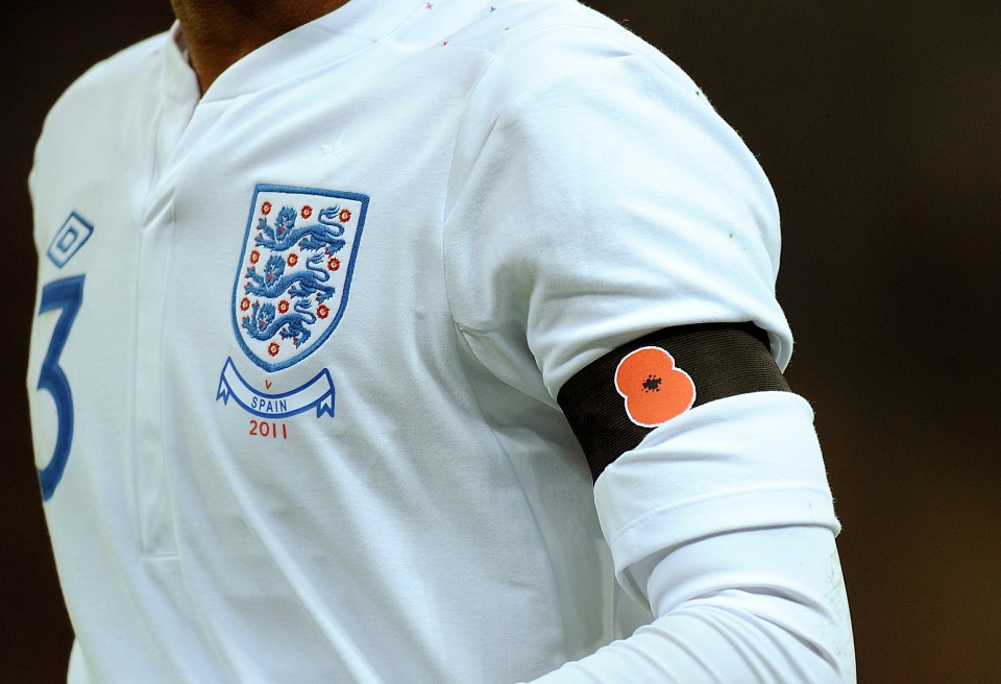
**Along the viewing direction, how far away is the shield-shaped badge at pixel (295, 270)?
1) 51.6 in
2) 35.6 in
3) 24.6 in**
2) 35.6 in

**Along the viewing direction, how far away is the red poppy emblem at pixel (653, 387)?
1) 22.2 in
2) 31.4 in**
2) 31.4 in

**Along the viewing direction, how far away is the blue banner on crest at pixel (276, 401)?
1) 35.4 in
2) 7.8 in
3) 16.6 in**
1) 35.4 in

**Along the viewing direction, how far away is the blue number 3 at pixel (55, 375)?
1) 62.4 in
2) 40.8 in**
2) 40.8 in

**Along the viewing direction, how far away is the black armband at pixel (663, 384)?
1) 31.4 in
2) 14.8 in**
1) 31.4 in

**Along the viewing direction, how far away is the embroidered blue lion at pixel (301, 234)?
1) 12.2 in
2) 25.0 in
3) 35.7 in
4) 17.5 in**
3) 35.7 in

